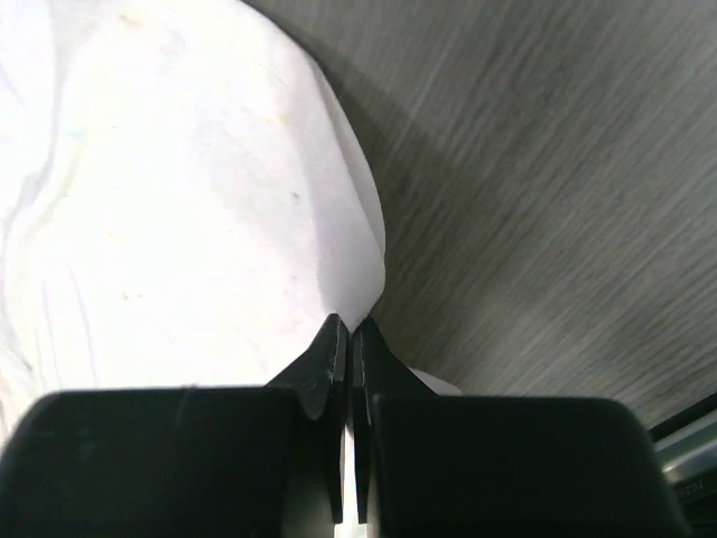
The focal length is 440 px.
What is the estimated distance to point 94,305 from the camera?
13.18 inches

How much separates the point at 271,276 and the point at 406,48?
0.13m

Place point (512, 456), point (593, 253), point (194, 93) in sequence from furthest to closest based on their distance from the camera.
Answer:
1. point (194, 93)
2. point (593, 253)
3. point (512, 456)

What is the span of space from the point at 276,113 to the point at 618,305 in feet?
0.51

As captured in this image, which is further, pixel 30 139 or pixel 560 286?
pixel 30 139

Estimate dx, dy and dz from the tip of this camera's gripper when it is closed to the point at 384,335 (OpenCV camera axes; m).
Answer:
(0.015, 0.016, 0.073)

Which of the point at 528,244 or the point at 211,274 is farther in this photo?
the point at 211,274

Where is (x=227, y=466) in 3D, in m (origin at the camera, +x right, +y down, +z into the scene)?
(-0.009, 0.014, 0.031)

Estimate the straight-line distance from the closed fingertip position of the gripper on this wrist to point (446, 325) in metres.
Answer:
0.07

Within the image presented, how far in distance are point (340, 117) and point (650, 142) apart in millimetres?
107

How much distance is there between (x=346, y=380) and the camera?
0.301ft

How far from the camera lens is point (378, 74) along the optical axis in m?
0.16

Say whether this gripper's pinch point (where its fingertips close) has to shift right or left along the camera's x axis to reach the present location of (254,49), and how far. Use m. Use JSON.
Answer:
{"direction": "left", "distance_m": 0.039}

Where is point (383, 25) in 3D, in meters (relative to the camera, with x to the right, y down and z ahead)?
(0.008, -0.085, 0.152)

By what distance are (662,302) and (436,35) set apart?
0.12 m

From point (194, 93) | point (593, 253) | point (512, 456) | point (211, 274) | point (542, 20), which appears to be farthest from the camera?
point (211, 274)

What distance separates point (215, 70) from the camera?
7.44 inches

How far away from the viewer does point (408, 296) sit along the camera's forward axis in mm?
204

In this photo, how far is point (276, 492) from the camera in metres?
0.03

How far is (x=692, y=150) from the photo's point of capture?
0.13 meters

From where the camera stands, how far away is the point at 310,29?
0.536 feet

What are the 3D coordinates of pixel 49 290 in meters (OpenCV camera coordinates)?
(-0.254, 0.018, 0.356)

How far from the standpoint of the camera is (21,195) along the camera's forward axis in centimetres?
30.5

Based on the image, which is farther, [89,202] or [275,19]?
[89,202]

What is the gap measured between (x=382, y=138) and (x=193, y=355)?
21.8 cm

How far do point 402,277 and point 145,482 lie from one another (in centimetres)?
17.3

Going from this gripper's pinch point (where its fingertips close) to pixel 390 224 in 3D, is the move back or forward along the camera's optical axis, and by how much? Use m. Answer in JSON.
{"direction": "forward", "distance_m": 0.040}
